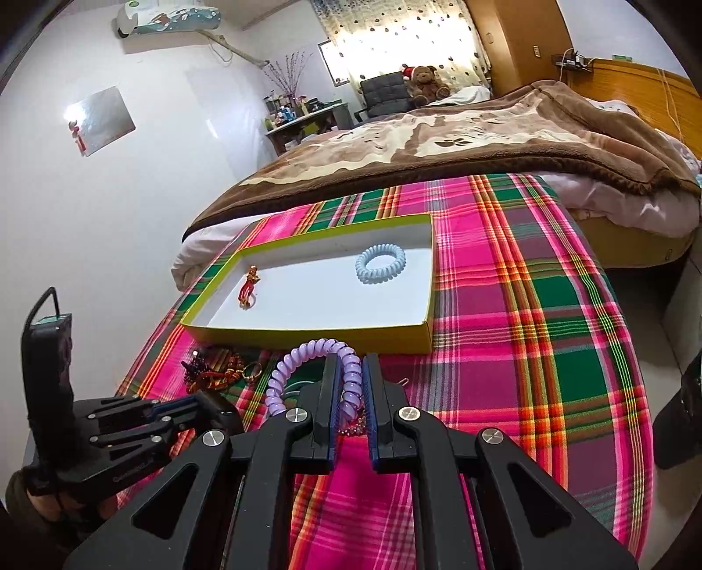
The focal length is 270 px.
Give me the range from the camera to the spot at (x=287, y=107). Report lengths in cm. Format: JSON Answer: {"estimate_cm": 218.5}
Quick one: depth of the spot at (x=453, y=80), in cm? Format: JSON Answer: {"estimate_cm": 173.7}
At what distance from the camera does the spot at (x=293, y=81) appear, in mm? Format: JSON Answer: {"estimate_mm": 2094}
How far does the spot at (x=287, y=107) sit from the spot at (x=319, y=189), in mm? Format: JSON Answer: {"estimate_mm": 2330}
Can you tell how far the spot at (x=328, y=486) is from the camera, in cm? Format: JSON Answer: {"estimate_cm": 13.5}
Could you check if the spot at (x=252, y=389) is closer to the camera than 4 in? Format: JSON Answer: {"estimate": false}
